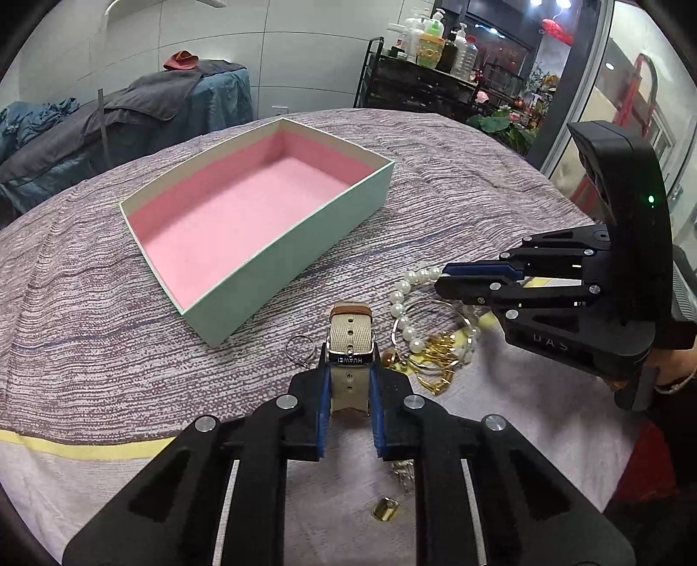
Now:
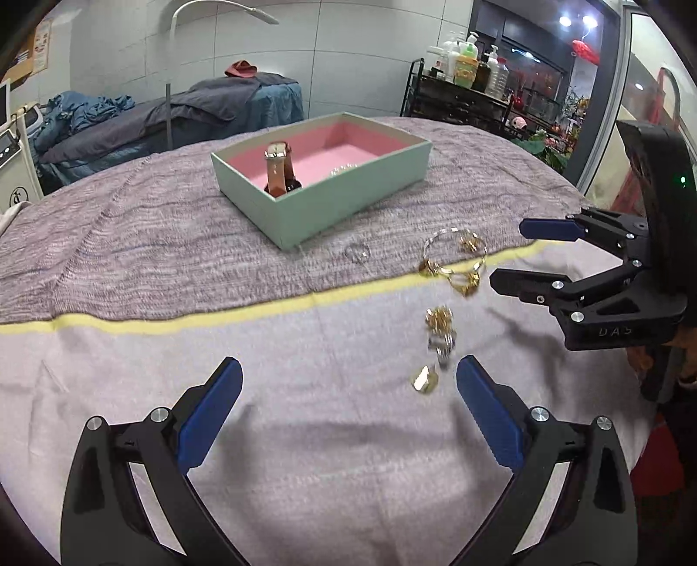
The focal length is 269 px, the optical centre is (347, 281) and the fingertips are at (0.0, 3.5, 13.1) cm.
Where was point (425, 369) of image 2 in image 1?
[386, 497]
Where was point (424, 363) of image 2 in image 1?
[385, 492]
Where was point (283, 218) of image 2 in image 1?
[200, 324]
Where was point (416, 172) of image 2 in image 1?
[374, 203]
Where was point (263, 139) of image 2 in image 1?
[186, 170]
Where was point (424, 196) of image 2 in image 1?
[385, 236]
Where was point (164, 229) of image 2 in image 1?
[86, 312]
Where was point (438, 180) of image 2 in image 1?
[402, 205]
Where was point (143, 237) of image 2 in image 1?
[67, 326]
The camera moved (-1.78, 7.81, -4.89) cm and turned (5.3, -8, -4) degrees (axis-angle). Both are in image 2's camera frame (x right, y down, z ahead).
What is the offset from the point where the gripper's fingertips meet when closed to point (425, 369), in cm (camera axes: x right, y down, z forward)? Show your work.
In image 1: (386, 497)
Lens distortion: too large to triangulate
Depth by eye ≈ 14.3 cm
Right of the camera ≈ 4.4 cm
Down from the camera ≈ 5.0 cm
Offset = (right, down, depth) - fingertips = (4.4, 5.0, 14.3) - (0.0, 3.5, 13.1) = (4.4, 1.5, 1.2) cm
Would closing now pinch that exact spot? no
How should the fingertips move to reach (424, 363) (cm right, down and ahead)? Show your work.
In image 1: (385, 492)
Lens distortion: too large to triangulate
Depth by eye ≈ 14.6 cm
Right of the camera ≈ 4.4 cm
Down from the camera ≈ 4.8 cm
Offset = (right, down, depth) - fingertips = (4.4, 4.8, 14.6) - (0.0, 3.5, 13.1) = (4.4, 1.3, 1.5) cm
Would closing now pinch that exact spot? maybe
